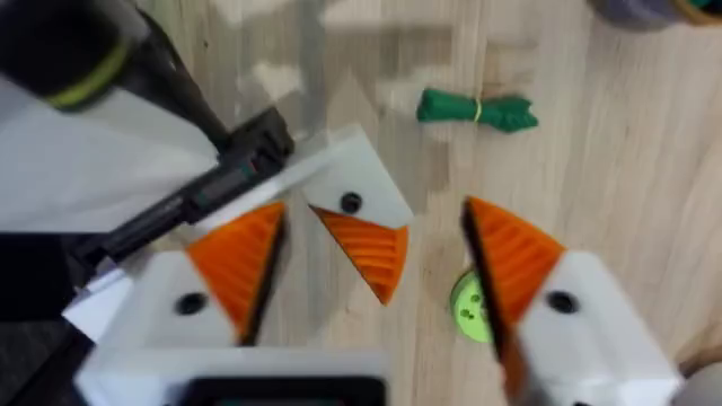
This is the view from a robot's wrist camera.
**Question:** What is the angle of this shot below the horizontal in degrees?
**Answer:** 69 deg.

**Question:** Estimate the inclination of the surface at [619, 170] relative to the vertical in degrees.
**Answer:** 90 deg.

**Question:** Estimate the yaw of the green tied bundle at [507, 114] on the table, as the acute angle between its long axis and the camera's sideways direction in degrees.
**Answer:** 5 deg.

